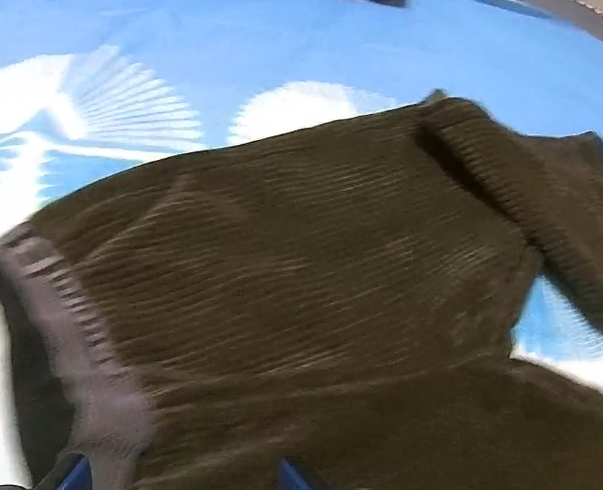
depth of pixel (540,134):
581 mm
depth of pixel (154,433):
243 mm
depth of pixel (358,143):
470 mm
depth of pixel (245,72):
518 mm
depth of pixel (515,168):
419 mm
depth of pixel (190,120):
449 mm
